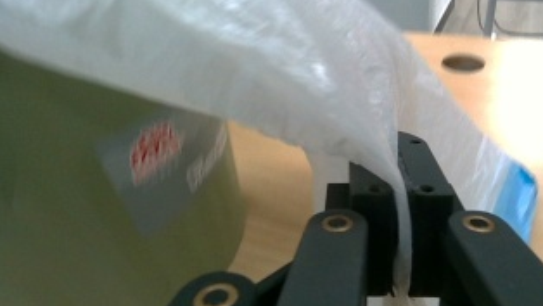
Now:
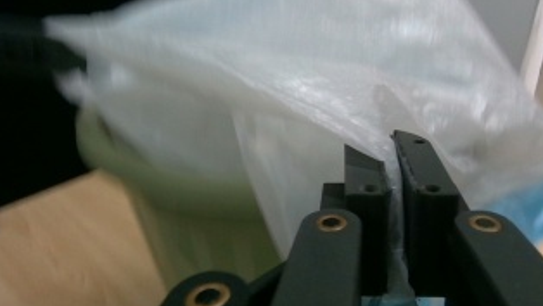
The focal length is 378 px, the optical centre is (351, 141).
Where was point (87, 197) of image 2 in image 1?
out of view
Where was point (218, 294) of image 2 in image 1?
on the gripper
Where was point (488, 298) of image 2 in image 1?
on the gripper
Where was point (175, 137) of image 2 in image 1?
out of view
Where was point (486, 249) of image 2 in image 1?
on the gripper
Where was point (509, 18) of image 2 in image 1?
out of view
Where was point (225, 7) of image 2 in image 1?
out of view
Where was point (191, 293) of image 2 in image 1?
on the gripper
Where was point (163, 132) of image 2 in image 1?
out of view
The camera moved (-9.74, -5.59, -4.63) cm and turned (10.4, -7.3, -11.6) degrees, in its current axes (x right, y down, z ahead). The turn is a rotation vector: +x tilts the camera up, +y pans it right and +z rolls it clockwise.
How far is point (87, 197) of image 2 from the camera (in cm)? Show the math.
In image 1: out of view, so can't triangulate
Depth by eye ≈ 44.5 cm
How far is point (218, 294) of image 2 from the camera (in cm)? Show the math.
In image 1: it moves with the camera, so can't triangulate
Depth by eye ≈ 5.5 cm
